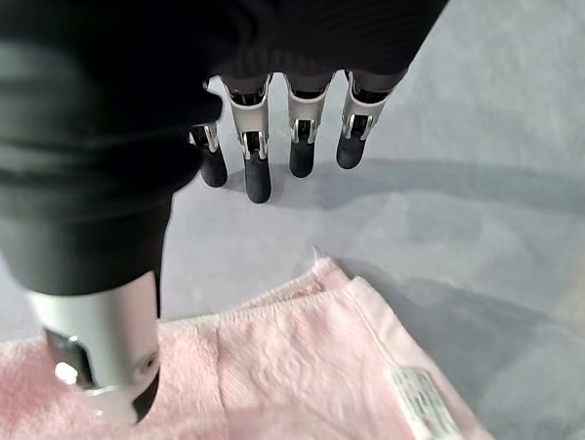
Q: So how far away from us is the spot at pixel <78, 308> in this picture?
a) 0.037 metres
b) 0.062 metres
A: b) 0.062 metres
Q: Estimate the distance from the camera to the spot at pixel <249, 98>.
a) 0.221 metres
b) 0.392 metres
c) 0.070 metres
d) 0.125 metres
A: d) 0.125 metres
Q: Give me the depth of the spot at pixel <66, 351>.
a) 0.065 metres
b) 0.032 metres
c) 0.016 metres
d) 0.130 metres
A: a) 0.065 metres
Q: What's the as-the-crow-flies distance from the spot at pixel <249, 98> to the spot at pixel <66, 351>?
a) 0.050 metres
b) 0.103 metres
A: b) 0.103 metres
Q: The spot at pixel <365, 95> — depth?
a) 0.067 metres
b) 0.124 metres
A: b) 0.124 metres
